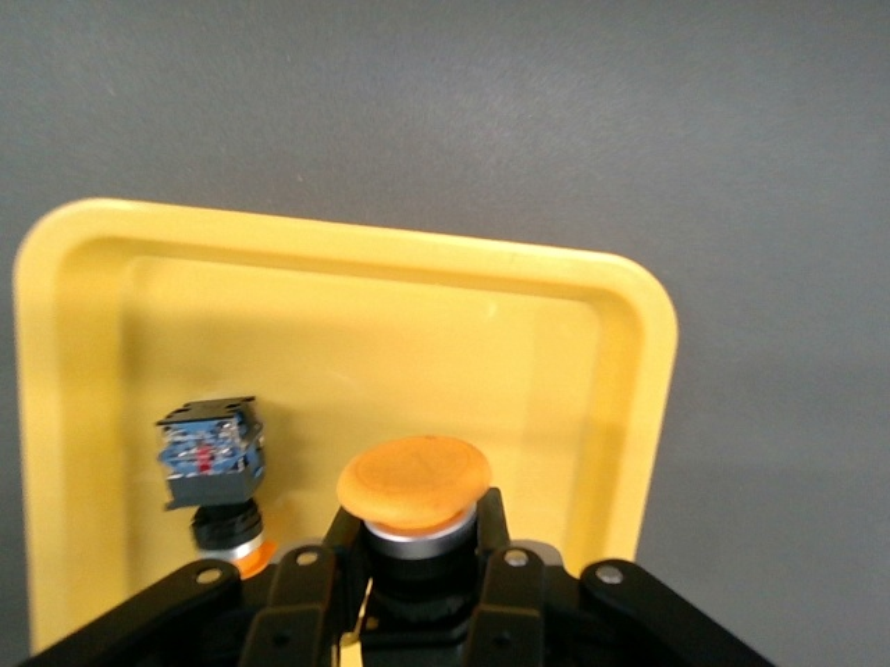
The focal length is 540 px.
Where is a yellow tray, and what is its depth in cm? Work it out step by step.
Position in the image: (366, 334)
Endpoints: (22, 425), (667, 393)
Apparent size = sqrt((667 - 22)^2 + (425 - 393)^2) = 646 px
Real size ≈ 26.8 cm
Depth = focal length * real size / apparent size = 540 * 26.8 / 646 = 22.4 cm
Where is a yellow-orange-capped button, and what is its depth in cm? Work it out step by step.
Position in the image: (415, 485)
Endpoints: (339, 502), (490, 469)
Apparent size = sqrt((490 - 339)^2 + (502 - 469)^2) = 155 px
Real size ≈ 3.9 cm
Depth = focal length * real size / apparent size = 540 * 3.9 / 155 = 13.6 cm
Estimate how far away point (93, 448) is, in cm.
23.5
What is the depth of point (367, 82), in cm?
22.8
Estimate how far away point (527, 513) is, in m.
0.270
